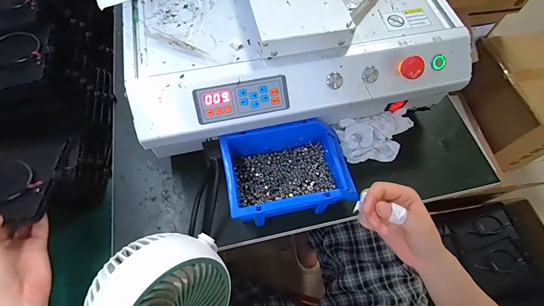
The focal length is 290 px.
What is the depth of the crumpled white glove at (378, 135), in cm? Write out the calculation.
Opposite edges: (338, 138), (414, 124)
Actual size ≈ 12.2 cm
Size in the image = sqrt((414 - 338)^2 + (138 - 124)^2) = 77 px
Distance = focal length * actual size / size in the image = 290 * 12.2 / 77 = 45.9 cm
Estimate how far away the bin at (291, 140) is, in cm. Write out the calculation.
Opposite edges: (226, 185), (346, 163)
Actual size ≈ 17.5 cm
Size in the image = sqrt((346 - 226)^2 + (185 - 163)^2) = 122 px
Distance = focal length * actual size / size in the image = 290 * 17.5 / 122 = 41.6 cm
